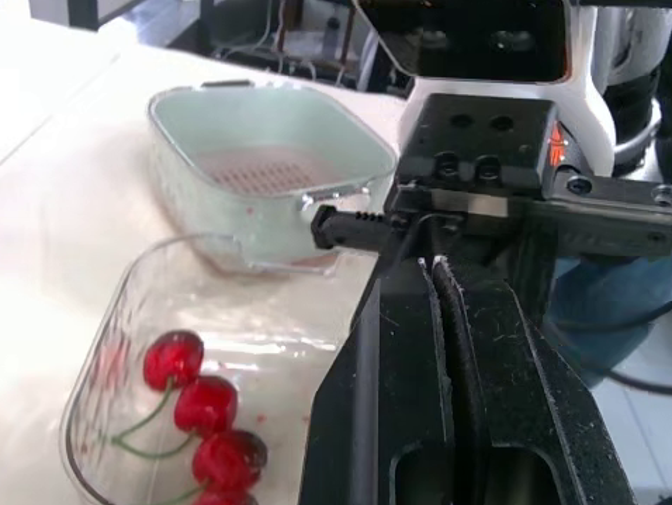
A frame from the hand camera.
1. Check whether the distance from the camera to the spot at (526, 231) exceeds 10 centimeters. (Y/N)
Y
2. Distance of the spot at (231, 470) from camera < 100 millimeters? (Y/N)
N
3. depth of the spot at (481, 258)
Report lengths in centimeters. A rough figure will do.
13 centimeters
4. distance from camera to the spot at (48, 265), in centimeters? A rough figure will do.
35 centimeters
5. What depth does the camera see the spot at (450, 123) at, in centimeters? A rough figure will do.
14 centimeters
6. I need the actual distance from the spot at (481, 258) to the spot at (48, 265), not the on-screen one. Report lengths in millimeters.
305 millimeters
